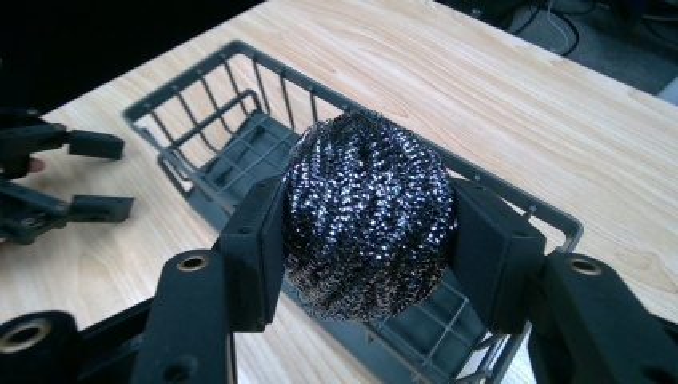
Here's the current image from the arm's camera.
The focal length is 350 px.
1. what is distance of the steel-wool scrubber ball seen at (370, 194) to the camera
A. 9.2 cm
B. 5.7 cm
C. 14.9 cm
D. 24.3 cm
A
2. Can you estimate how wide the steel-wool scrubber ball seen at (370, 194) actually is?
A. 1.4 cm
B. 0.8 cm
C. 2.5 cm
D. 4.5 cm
D
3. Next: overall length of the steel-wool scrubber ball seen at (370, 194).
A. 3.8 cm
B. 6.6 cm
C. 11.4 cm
B
